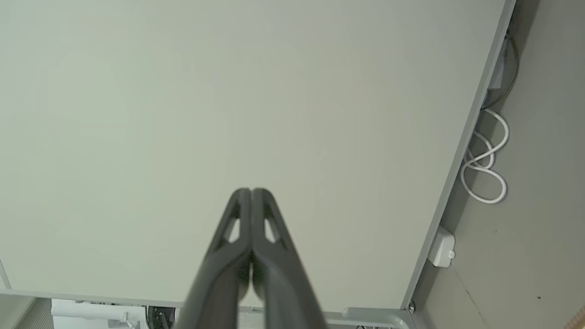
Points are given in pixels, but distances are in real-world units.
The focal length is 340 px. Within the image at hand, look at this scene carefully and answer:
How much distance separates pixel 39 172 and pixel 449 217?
1038 millimetres

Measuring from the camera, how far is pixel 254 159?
762 millimetres

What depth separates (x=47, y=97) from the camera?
65.7 centimetres

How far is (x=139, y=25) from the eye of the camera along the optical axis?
2.027 ft

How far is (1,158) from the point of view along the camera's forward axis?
706 mm

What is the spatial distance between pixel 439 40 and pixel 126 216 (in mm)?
789

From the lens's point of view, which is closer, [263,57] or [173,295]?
[263,57]

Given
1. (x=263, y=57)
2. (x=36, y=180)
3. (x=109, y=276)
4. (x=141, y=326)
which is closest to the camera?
(x=263, y=57)

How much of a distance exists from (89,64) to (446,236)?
0.932 meters

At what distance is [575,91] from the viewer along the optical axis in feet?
1.960

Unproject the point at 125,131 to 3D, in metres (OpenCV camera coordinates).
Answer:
(-0.361, -0.073, 0.705)

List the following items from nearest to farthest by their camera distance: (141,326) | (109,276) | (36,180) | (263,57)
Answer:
(263,57)
(36,180)
(109,276)
(141,326)

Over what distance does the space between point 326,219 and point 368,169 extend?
0.528ft

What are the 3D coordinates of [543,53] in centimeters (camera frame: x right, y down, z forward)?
(46.1, -20.4, 67.0)

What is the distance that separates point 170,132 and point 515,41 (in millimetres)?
744

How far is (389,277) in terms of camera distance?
95.4 centimetres

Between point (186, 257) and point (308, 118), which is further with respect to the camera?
point (186, 257)

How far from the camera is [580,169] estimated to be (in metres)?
0.578

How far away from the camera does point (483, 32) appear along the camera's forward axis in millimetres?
683

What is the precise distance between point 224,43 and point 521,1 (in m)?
0.602

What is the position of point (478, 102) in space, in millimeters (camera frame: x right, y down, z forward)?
(383, -127, 745)

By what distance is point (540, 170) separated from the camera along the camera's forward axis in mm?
657

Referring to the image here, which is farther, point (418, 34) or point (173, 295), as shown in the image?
point (173, 295)
